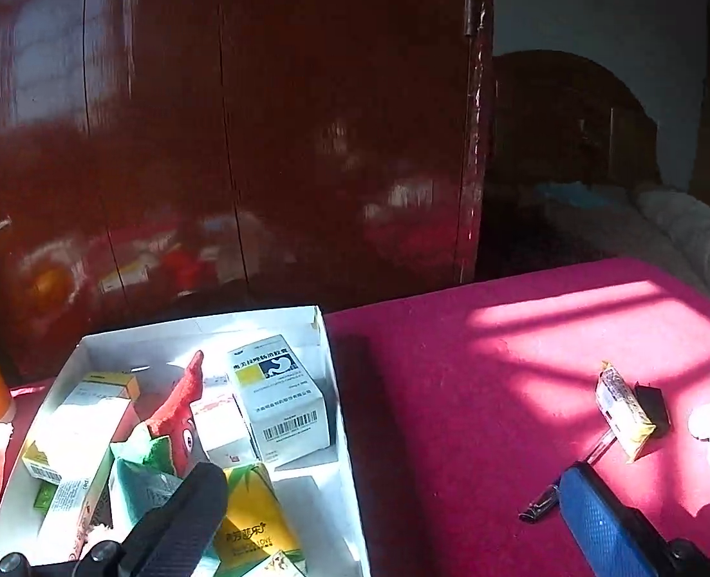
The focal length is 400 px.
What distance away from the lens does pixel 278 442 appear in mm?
233

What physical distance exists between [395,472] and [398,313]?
19.7 cm

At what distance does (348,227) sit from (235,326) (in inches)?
5.64

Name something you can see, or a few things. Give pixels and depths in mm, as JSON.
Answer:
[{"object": "red plush", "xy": [181, 407], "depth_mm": 256}, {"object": "black pen", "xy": [539, 507], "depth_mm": 199}, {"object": "white box", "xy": [356, 529], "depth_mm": 171}]

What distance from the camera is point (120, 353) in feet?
1.105

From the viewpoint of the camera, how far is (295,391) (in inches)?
9.54

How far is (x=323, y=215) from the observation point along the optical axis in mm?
375

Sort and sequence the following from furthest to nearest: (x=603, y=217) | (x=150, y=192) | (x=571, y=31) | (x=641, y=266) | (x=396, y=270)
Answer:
(x=571, y=31)
(x=603, y=217)
(x=641, y=266)
(x=396, y=270)
(x=150, y=192)

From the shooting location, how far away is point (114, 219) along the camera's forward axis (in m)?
0.308

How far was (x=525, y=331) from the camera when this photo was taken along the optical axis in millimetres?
373

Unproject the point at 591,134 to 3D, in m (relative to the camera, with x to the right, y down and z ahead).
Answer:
(1.307, -0.935, 1.850)

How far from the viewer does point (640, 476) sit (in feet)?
0.673

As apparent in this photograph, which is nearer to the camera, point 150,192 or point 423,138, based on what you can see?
point 150,192

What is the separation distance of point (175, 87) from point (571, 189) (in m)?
1.988

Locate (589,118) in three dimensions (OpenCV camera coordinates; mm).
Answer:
(1281, -1025, 1811)

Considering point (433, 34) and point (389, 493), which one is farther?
point (433, 34)

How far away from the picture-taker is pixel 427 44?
0.324m

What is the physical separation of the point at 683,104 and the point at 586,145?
1.584 m
